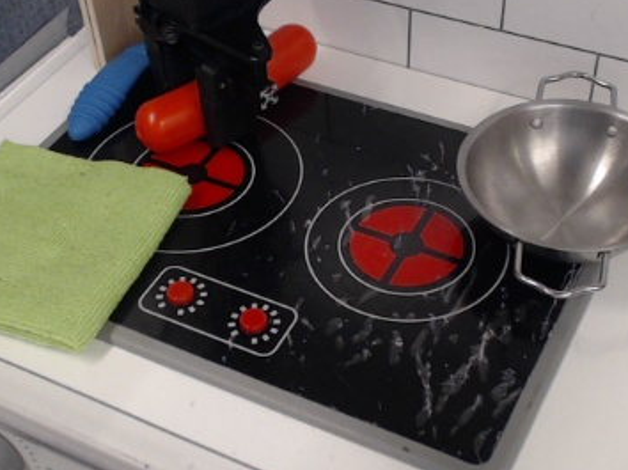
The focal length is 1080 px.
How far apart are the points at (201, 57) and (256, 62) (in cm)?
4.4
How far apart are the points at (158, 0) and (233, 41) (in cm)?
5.4
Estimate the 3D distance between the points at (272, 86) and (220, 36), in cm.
3.2
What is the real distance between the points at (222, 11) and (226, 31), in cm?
1.3
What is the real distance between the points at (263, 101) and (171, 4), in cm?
6.3
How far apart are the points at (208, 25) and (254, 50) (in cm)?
3.2
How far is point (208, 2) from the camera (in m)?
0.490
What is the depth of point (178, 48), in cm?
53.0
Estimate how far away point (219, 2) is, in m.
0.494
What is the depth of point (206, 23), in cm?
49.6
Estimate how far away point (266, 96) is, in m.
0.495
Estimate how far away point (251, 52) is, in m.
0.478
